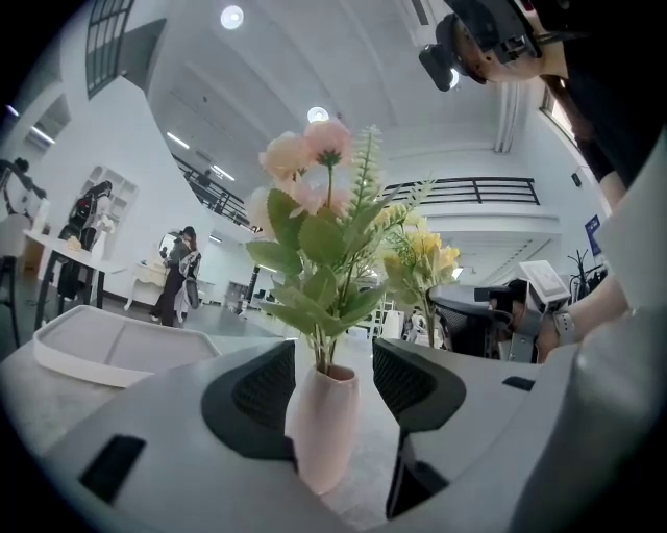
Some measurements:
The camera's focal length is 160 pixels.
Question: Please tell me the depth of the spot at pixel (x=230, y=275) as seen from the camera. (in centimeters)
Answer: 479.8 centimeters.

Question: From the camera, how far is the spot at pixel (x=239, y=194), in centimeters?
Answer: 675.8 centimeters.

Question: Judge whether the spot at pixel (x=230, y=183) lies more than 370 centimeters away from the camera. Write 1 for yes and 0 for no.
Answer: 1

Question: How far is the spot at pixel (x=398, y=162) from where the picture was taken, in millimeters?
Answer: 3485 millimeters.

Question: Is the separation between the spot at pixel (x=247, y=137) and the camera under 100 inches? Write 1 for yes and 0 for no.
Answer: 0

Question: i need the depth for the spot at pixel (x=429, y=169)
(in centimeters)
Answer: 309.7 centimeters.

